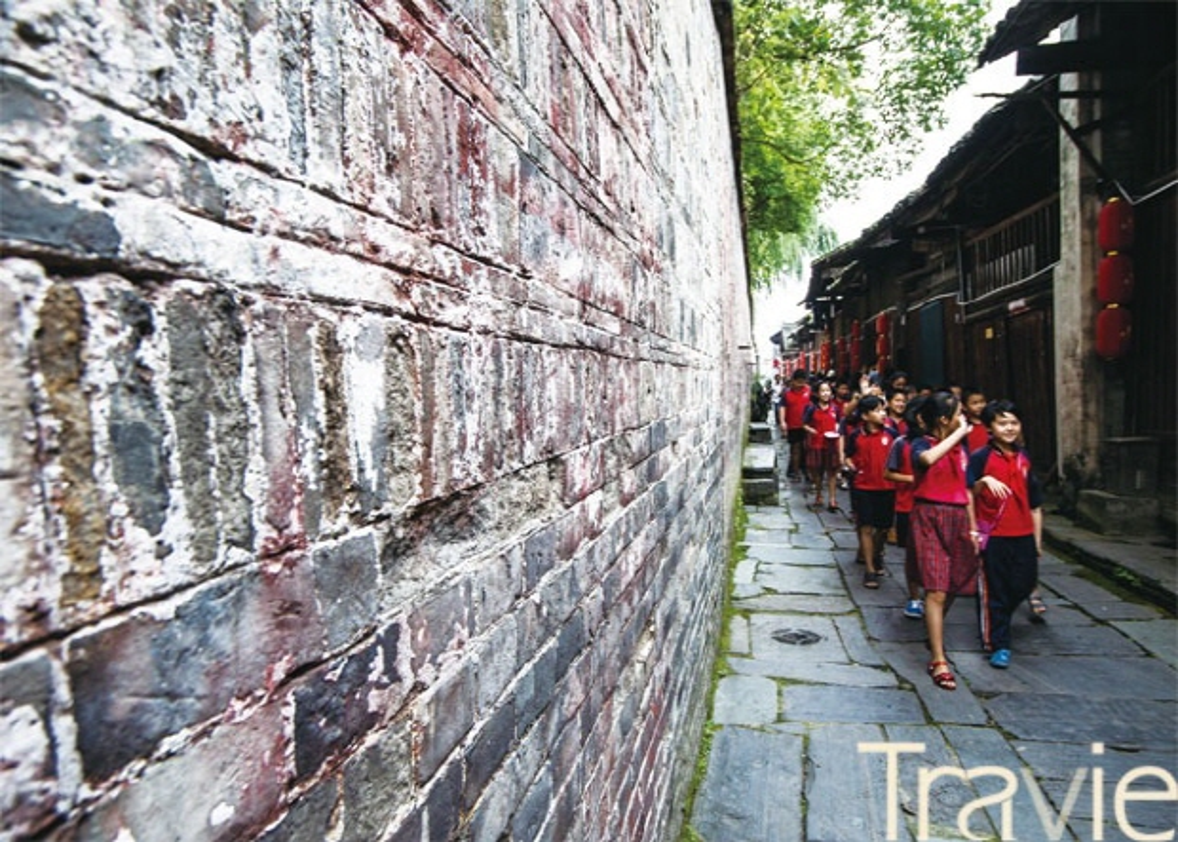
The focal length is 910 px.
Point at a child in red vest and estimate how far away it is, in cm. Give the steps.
Pixel: (943, 521)
Edges: (939, 392), (943, 688)
Span in pixels = sqrt((943 - 939)^2 + (688 - 392)^2) = 296 px
Physical span: about 134.6 cm
Depth = focal length * physical span / span in pixels = 910 * 134.6 / 296 = 413.8 cm
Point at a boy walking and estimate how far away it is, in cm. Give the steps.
Pixel: (1004, 527)
Edges: (1004, 668), (1006, 401)
Span in pixels = sqrt((1006 - 1004)^2 + (668 - 401)^2) = 267 px
Physical span: about 124.0 cm
Depth = focal length * physical span / span in pixels = 910 * 124.0 / 267 = 422.6 cm
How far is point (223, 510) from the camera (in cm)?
123.6
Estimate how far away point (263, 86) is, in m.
1.271
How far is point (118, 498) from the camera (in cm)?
117.5
